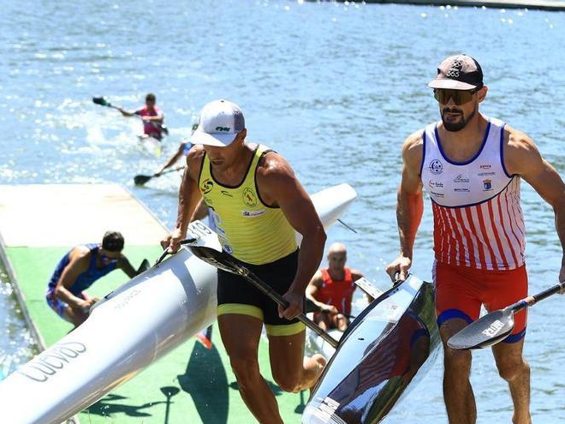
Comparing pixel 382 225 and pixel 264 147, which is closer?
pixel 264 147

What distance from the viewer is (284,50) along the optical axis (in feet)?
118

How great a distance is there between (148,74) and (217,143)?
80.8 ft

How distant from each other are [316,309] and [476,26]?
35826 millimetres

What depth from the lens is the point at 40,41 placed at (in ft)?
118

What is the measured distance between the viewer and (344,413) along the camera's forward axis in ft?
19.0

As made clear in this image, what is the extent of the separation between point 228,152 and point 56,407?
175cm

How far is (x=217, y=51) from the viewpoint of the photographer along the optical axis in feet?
115

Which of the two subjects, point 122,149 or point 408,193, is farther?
point 122,149

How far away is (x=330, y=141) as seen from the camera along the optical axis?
21893 millimetres

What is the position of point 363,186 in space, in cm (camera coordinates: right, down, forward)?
(135, -43, 1855)

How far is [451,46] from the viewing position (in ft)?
124

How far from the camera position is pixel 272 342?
6.64 m

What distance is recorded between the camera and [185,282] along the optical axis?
7.35 metres

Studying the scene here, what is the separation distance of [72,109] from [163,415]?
58.1 ft

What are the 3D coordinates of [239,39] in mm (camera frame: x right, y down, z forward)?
(-1487, -5919, 38278)

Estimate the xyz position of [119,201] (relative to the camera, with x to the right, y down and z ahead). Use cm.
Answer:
(-223, -14, 1521)

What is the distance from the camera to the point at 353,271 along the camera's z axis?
34.2ft

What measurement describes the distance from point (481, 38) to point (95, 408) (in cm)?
3384

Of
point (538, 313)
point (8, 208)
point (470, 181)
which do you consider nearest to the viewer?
point (470, 181)

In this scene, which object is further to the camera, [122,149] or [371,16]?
[371,16]

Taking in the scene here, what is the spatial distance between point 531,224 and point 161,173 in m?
5.75

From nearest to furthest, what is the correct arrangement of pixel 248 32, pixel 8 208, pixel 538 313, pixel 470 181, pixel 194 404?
1. pixel 470 181
2. pixel 194 404
3. pixel 538 313
4. pixel 8 208
5. pixel 248 32
